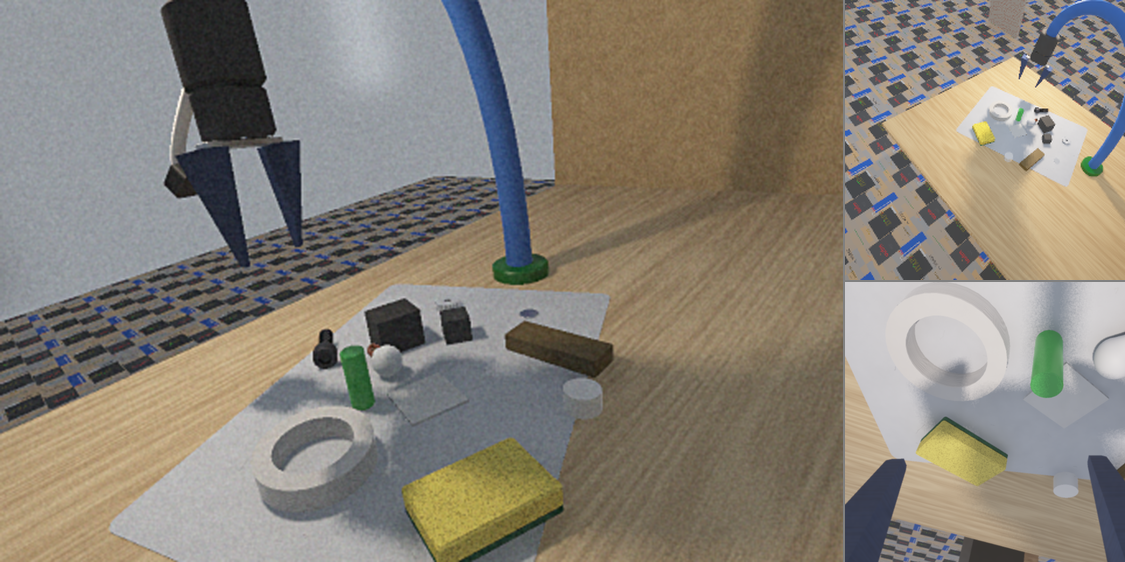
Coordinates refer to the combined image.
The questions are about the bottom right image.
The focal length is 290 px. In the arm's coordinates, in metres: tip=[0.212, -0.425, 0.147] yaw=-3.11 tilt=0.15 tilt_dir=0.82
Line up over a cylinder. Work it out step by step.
Cylinder: at (1048, 365)
Going straight down, the gripper lands at: (1029, 286)
Error right in the image ≈ 0.019 m
Error up in the image ≈ -0.038 m
Image right, in the arm's axes = (cos(yaw), sin(yaw)) = (cos(-3.11), sin(-3.11)) = (-1.000, -0.032)
Image up, in the arm's axes = (-sin(yaw), cos(yaw)) = (0.032, -1.000)
Move = error right · image right + error up · image up = 0.019 · (-1.000, -0.032) + (-0.038) · (0.032, -1.000) = (-0.020, 0.037) m
Goal = tip + move = (0.212, -0.425) + (-0.020, 0.037) = (0.192, -0.388) m
Distance to move = √((-0.020)² + 0.037²) = 0.042 m
Lined up already (within 0.02 m)? 0.042 ≥ 0.02, so no
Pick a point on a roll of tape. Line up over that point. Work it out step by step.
Roll of tape: at (962, 310)
Going straight down, the gripper lands at: (1029, 286)
Error right in the image ≈ -0.052 m
Error up in the image ≈ -0.011 m
Image right, in the arm's axes = (cos(yaw), sin(yaw)) = (cos(-3.11), sin(-3.11)) = (-1.000, -0.032)
Image up, in the arm's axes = (-sin(yaw), cos(yaw)) = (0.032, -1.000)
Move = error right · image right + error up · image up = -0.052 · (-1.000, -0.032) + (-0.011) · (0.032, -1.000) = (0.052, 0.013) m
Goal = tip + move = (0.212, -0.425) + (0.052, 0.013) = (0.264, -0.412) m
Distance to move = √(0.052² + 0.013²) = 0.054 m
Lined up already (within 0.02 m)? 0.054 ≥ 0.02, so no
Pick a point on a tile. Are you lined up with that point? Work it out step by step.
Tile: at (1070, 399)
Going straight down, the gripper lands at: (1029, 286)
Error right in the image ≈ 0.046 m
Error up in the image ≈ -0.117 m
Image right, in the arm's axes = (cos(yaw), sin(yaw)) = (cos(-3.11), sin(-3.11)) = (-1.000, -0.032)
Image up, in the arm's axes = (-sin(yaw), cos(yaw)) = (0.032, -1.000)
Move = error right · image right + error up · image up = 0.046 · (-1.000, -0.032) + (-0.117) · (0.032, -1.000) = (-0.050, 0.116) m
Goal = tip + move = (0.212, -0.425) + (-0.050, 0.116) = (0.162, -0.309) m
Distance to move = √((-0.050)² + 0.116²) = 0.126 m
Lined up (within 0.02 m)? 0.126 ≥ 0.02, so no
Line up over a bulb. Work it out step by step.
Bulb: at (1123, 351)
Going straight down, the gripper lands at: (1029, 286)
Error right in the image ≈ 0.081 m
Error up in the image ≈ -0.040 m
Image right, in the arm's axes = (cos(yaw), sin(yaw)) = (cos(-3.11), sin(-3.11)) = (-1.000, -0.032)
Image up, in the arm's axes = (-sin(yaw), cos(yaw)) = (0.032, -1.000)
Move = error right · image right + error up · image up = 0.081 · (-1.000, -0.032) + (-0.040) · (0.032, -1.000) = (-0.082, 0.037) m
Goal = tip + move = (0.212, -0.425) + (-0.082, 0.037) = (0.130, -0.388) m
Distance to move = √((-0.082)² + 0.037²) = 0.090 m
Lined up already (within 0.02 m)? 0.090 ≥ 0.02, so no
